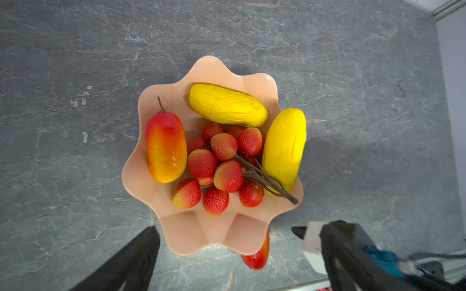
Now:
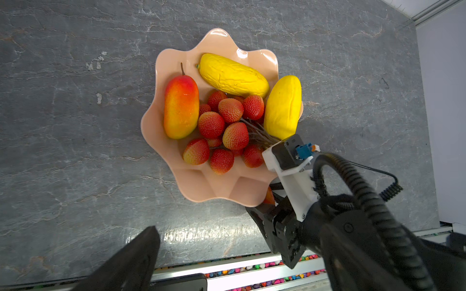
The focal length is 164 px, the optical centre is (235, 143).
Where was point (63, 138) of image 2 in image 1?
[48, 182]
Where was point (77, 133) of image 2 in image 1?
[62, 176]
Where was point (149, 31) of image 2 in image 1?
[137, 59]
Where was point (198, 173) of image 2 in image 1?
[190, 215]
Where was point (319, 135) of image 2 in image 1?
[326, 156]
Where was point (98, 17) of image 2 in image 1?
[83, 49]
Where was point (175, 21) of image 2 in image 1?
[165, 45]
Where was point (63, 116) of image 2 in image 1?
[47, 159]
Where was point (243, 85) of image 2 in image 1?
[237, 117]
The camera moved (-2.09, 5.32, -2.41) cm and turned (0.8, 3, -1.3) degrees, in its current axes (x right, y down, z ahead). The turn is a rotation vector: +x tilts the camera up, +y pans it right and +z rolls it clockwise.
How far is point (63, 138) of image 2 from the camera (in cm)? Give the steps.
Match in image 1: (48, 182)
Lens distortion: small
With the camera's turn undone = (48, 182) rotated by (-0.8, -3, 1.3) degrees = (25, 182)
Disparity in y = 182 - 138 = 44 px
Pixels from centre = 182 - 143 = 39 px
Depth = (focal length * move down - pixels from centre * move ahead) / disparity = (164 * 5.32 - 39 * (-2.41)) / 44 = (872.48 - (-93.99)) / 44 = 966.47 / 44 = 22.0 cm
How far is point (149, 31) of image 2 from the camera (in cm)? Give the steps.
Match in image 1: (137, 59)
Lens distortion: small, but non-square pixels can throw off triangulation
Depth ~ 28.2 cm
